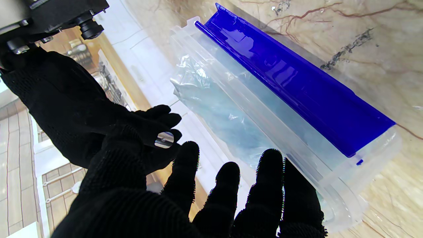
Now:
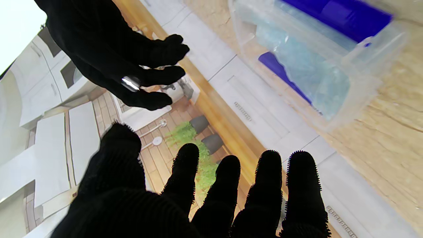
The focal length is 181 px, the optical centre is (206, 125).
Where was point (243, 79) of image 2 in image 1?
[196, 118]
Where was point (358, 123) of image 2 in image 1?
hidden
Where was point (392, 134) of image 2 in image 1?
[353, 228]
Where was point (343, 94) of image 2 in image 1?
hidden
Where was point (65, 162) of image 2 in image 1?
out of view
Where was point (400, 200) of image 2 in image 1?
out of view
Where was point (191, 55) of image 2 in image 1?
[141, 82]
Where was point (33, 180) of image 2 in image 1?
out of view
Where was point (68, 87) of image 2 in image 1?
out of view
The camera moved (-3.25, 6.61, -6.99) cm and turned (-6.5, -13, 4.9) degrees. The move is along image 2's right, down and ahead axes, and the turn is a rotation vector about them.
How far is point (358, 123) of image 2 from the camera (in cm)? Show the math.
Same point in image 1: hidden, so can't triangulate
Depth ≈ 28.3 cm
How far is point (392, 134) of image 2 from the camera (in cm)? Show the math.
Same point in image 1: (353, 228)
Lens distortion: small
Corrected for the turn = (353, 228) rotated by (6.5, 13, -4.9) degrees = (435, 208)
Parallax in y = 208 - 134 = 74 px
Pixels from centre = 208 - 125 = 83 px
Depth = (focal length · move down - pixels from centre · move ahead) / parallax = (181 · 6.61 - 83 · (-6.99)) / 74 = (1196.41 - (-580.17)) / 74 = 1776.58 / 74 = 24.0 cm
